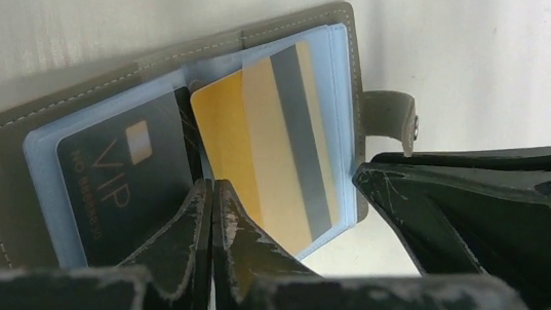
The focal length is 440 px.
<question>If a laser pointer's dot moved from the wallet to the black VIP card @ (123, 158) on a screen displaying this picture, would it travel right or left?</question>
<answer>Left.</answer>
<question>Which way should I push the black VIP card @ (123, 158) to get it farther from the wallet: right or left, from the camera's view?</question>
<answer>Left.</answer>
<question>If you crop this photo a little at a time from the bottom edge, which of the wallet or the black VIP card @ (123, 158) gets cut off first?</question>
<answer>The black VIP card.</answer>
